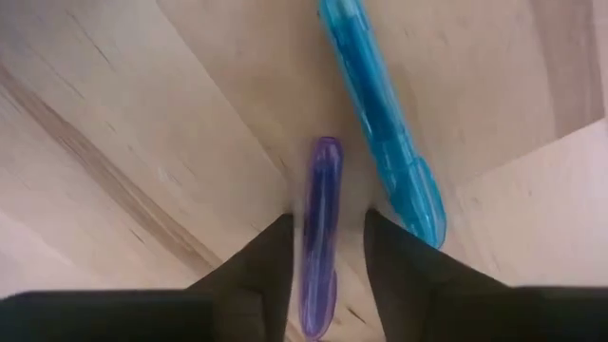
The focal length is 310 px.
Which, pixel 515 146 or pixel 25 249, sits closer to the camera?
pixel 515 146

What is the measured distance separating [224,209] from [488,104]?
0.091 meters

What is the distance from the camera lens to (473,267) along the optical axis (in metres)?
0.126

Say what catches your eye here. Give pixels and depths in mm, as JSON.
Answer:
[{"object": "light blue marker", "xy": [385, 124], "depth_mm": 88}, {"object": "purple marker", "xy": [320, 233], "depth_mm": 106}]

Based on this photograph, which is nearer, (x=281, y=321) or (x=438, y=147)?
(x=281, y=321)

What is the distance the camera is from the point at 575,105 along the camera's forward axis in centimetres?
9.2

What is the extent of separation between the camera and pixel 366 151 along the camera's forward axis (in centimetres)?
9.7

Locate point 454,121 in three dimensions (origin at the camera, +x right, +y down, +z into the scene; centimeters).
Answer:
(4.7, -1.6, 9.4)

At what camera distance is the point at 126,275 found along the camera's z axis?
12.6cm

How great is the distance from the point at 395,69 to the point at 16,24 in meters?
0.100

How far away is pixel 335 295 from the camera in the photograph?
0.416 ft

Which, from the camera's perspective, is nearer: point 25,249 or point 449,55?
point 449,55

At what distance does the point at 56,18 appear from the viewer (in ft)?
0.255

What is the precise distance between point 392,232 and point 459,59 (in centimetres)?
5.2

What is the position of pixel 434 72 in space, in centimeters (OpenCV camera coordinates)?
(3.8, -2.8, 8.6)

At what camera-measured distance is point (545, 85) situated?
0.291ft

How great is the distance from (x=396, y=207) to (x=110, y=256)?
0.110m

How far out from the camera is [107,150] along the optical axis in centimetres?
9.7
